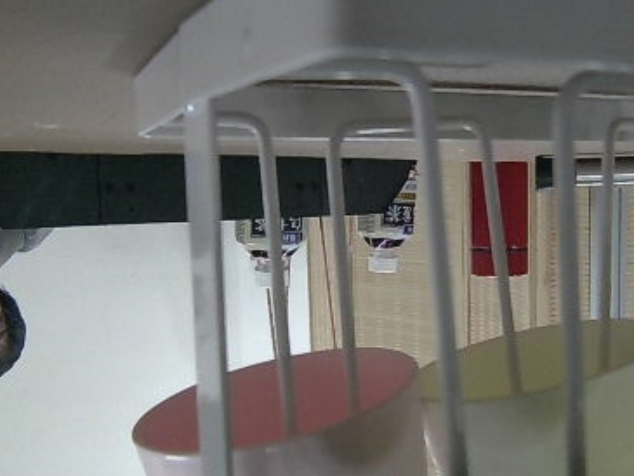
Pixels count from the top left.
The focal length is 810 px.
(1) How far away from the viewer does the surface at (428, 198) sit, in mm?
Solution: Around 111 mm.
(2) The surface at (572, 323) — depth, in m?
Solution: Around 0.118 m.
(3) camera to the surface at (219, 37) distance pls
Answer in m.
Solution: Around 0.120 m.
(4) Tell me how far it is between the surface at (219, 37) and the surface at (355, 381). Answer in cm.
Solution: Around 10.2 cm.
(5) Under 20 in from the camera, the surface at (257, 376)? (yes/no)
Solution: Yes.
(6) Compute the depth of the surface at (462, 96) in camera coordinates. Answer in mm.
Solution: Around 235 mm.
